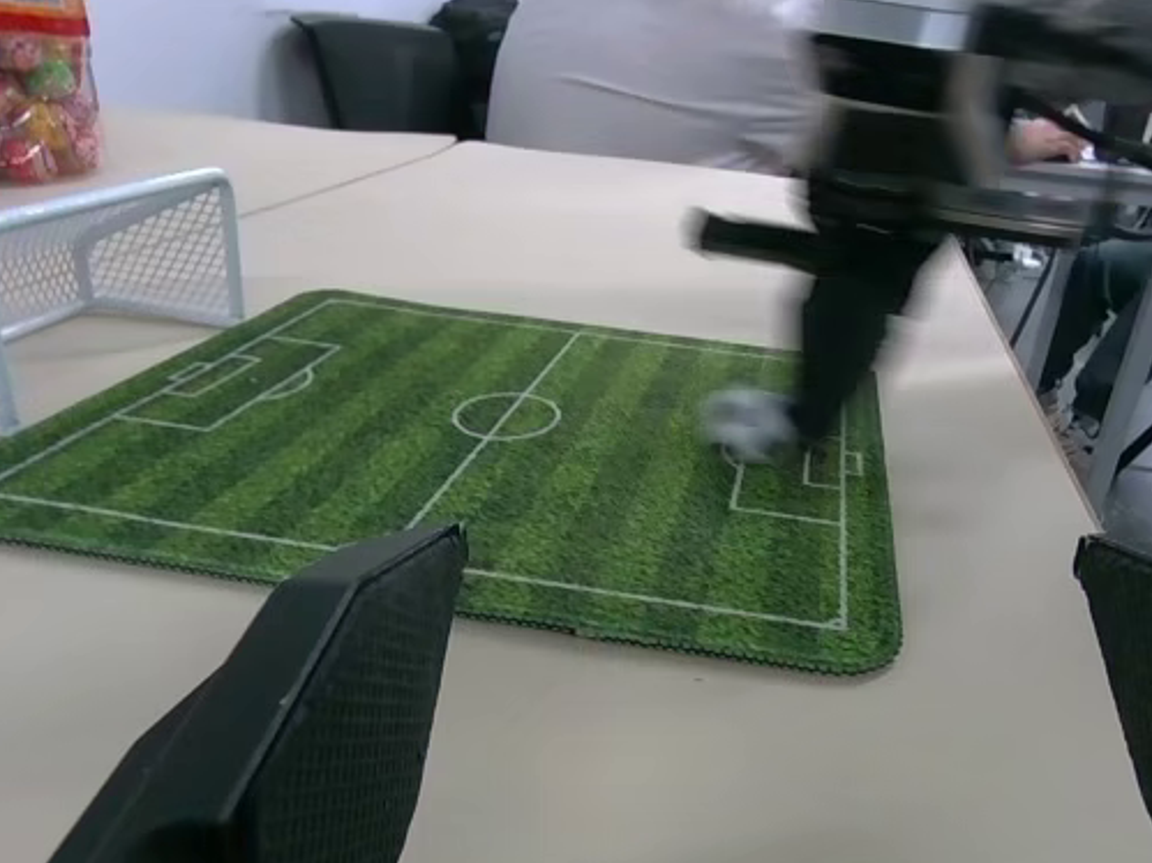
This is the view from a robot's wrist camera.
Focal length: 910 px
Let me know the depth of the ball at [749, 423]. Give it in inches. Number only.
11
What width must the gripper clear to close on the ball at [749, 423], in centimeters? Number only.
3
